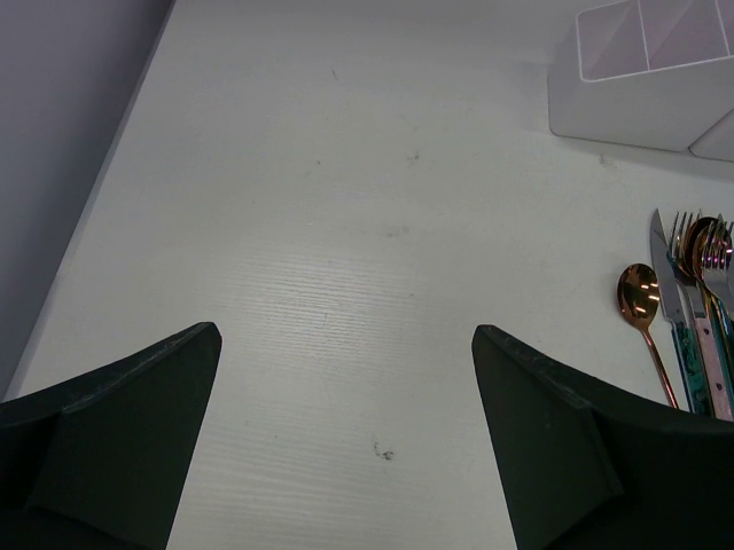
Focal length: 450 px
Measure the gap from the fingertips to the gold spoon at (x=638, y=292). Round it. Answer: 13 inches
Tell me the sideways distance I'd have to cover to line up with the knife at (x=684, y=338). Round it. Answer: right by 11 inches
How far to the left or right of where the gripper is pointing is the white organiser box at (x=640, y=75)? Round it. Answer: right by 9 inches
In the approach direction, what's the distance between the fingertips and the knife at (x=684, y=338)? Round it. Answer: 5 inches
